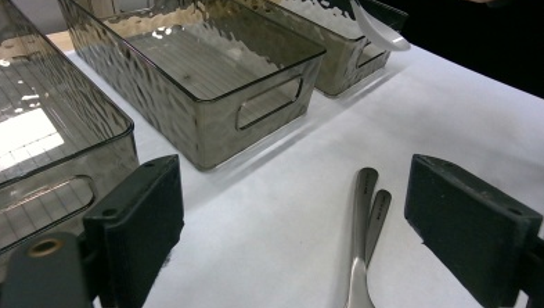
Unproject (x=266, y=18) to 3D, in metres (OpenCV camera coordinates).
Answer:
(-0.006, -0.149, 0.329)

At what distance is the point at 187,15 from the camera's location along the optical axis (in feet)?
1.389

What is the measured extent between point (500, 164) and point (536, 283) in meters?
0.336

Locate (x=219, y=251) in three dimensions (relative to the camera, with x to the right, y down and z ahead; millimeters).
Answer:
(-37, 69, 214)

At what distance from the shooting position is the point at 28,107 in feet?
0.919

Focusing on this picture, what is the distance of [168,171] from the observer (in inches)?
3.43

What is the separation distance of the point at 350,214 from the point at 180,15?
14.49 inches

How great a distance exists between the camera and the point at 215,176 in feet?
0.853

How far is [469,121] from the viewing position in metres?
0.383

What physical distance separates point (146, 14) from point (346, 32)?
0.985 feet

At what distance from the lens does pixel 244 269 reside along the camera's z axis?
208mm

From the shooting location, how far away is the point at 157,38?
41.0cm

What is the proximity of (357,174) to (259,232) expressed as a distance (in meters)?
0.113

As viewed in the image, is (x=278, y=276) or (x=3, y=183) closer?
(x=3, y=183)

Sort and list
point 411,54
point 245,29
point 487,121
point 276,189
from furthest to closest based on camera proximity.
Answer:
point 411,54
point 487,121
point 245,29
point 276,189

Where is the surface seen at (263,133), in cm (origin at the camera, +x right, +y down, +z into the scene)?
(-0.8, -2.0, 29.5)

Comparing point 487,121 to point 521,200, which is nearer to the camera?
point 521,200

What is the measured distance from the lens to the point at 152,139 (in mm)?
280

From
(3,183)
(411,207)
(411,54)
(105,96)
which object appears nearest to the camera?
(411,207)

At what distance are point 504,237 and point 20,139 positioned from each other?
1.073 ft

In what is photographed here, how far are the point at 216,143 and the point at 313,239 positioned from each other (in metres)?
0.108

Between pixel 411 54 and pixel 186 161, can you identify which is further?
pixel 411 54

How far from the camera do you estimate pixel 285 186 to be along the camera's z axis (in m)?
0.265
